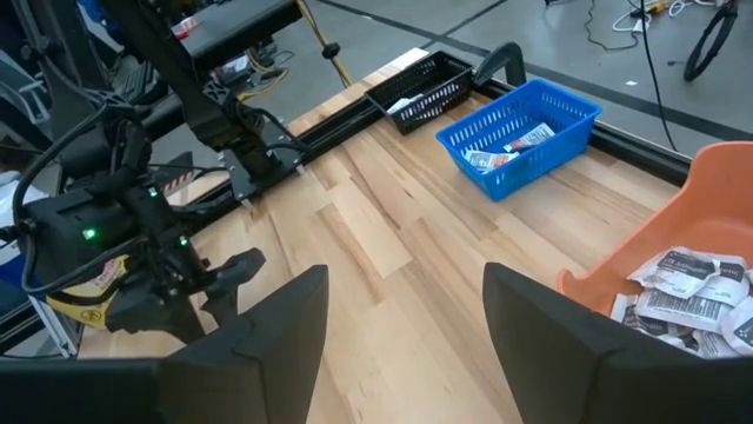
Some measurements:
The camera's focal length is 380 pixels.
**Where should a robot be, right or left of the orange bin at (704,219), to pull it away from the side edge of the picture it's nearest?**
left

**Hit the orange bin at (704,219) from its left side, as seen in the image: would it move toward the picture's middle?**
no

